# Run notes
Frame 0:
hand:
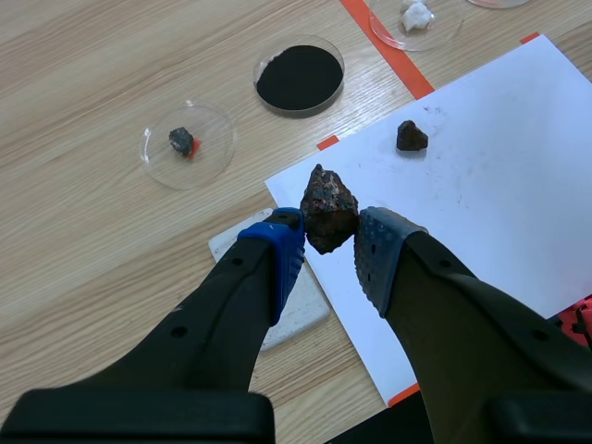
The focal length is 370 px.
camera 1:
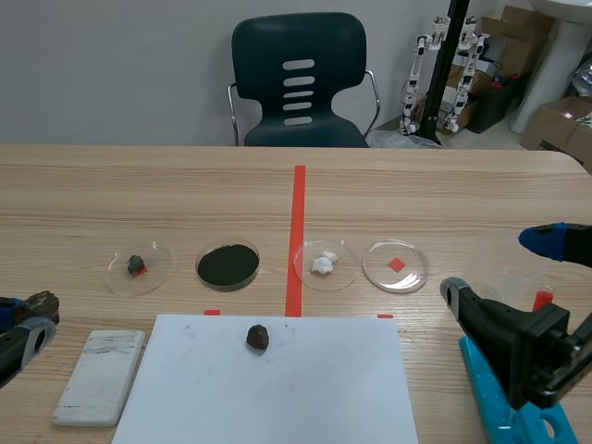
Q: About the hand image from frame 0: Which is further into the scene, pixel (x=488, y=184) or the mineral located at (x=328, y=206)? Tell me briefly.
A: Pixel (x=488, y=184) is farther.
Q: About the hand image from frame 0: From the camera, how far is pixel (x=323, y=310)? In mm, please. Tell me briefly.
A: Roughly 277 millimetres from the viewpoint.
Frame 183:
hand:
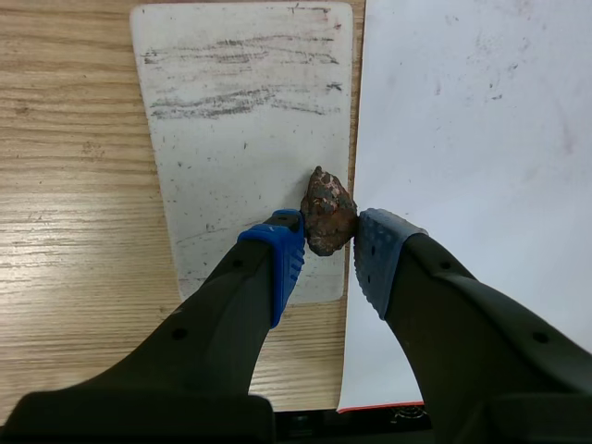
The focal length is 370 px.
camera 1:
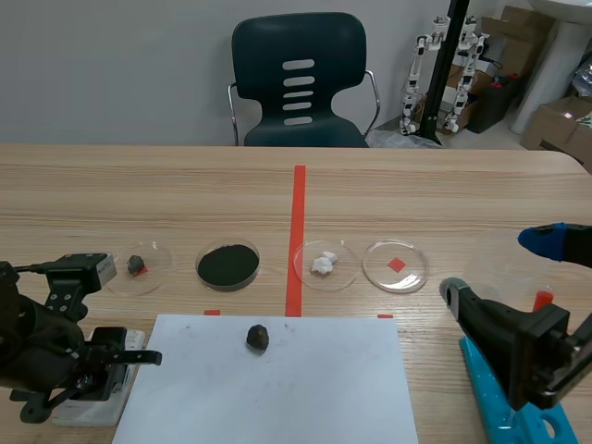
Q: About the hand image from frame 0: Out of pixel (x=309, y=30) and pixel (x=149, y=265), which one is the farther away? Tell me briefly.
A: It would be pixel (x=309, y=30).
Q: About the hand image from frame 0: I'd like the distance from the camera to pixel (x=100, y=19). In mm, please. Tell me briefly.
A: Approximately 401 millimetres.
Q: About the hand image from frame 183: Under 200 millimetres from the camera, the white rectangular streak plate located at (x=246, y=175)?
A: yes
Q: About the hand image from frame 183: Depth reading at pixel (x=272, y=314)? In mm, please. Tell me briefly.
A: That's 122 millimetres.
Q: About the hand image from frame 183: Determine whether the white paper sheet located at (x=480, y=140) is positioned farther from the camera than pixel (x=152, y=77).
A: yes
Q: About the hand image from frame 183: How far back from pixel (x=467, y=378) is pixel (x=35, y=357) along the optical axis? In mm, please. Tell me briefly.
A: 71 millimetres, approximately.
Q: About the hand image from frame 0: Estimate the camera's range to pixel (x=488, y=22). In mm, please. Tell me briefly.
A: The depth is 344 millimetres.
